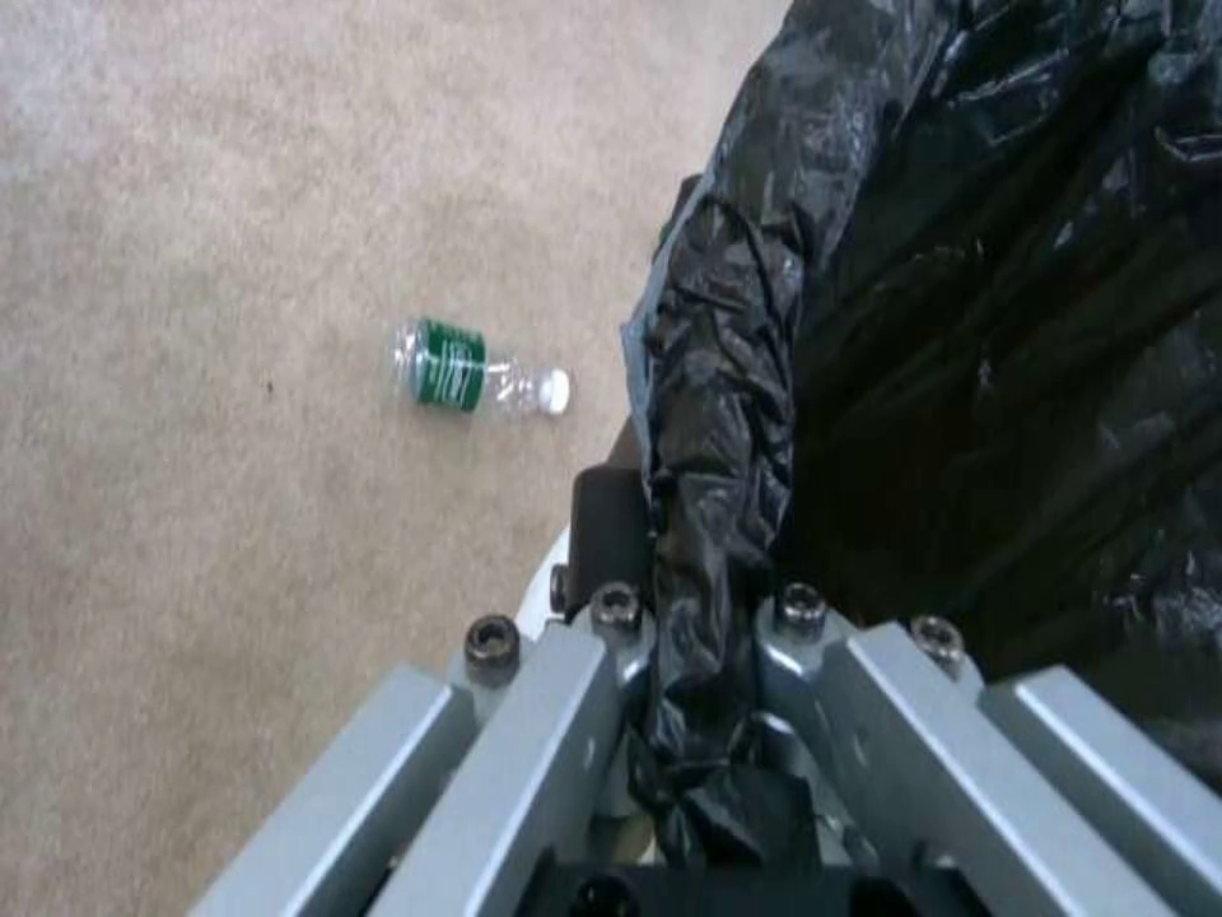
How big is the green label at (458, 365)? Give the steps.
True size ≈ 5.2 cm
Edges: (425, 365), (486, 366)
Size in the image = √((486 − 425)² + (366 − 365)²) = 61 px
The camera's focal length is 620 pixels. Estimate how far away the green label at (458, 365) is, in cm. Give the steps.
Depth = focal length × true size ÷ size in the image = 620 × 5.2 ÷ 61 = 52.9 cm
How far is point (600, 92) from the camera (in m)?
0.948
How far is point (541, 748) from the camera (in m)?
0.074
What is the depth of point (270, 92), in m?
0.673
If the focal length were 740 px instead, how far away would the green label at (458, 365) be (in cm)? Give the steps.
Depth = focal length × true size ÷ size in the image = 740 × 5.2 ÷ 61 = 63.1 cm
